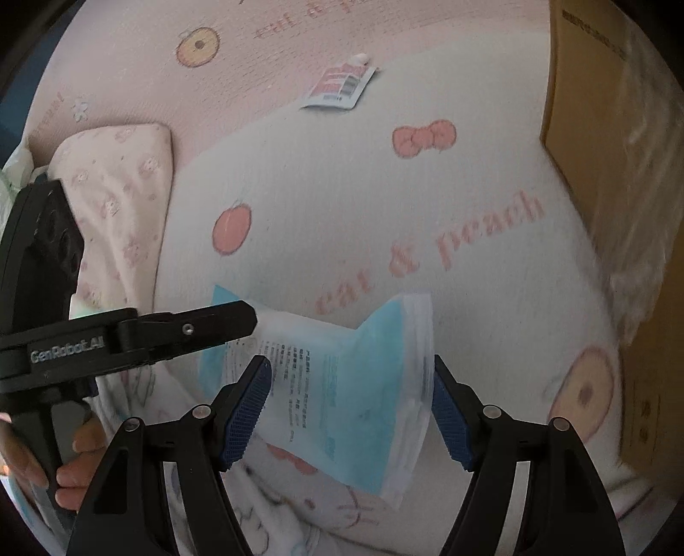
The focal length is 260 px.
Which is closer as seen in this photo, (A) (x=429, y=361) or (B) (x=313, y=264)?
(A) (x=429, y=361)

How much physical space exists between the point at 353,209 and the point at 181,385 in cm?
23.1

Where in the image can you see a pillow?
(116, 180)

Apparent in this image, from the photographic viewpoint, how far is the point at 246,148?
0.248 meters

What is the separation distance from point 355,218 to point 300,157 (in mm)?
88

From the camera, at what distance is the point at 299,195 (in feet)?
0.684

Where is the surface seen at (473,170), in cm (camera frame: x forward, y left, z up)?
(15.9, -9.4, 8.6)

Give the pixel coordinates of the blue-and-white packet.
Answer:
(342, 385)

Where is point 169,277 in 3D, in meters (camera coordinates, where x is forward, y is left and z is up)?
(0.259, 0.202, 0.013)

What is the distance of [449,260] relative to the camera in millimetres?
158

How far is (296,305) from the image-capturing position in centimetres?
19.1

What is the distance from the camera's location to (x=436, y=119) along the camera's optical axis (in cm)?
17.6

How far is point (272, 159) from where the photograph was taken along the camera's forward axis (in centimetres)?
22.9

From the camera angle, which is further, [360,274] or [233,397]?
[360,274]

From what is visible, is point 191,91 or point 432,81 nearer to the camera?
point 432,81

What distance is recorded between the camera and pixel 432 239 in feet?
0.537

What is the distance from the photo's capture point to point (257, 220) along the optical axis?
0.723 ft

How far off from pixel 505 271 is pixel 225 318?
0.167 m
